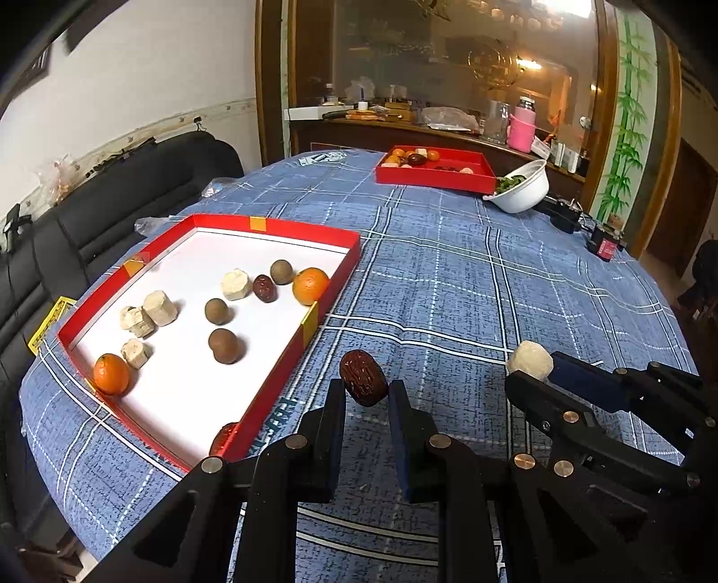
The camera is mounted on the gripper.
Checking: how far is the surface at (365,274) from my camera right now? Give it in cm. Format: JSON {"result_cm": 27.7}
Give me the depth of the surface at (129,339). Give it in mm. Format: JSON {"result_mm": 194}
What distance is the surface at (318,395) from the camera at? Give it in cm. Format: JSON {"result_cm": 18.1}
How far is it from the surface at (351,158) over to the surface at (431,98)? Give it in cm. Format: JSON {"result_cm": 59.5}
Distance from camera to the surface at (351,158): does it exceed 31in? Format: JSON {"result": false}
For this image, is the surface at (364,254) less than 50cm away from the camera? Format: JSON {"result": true}
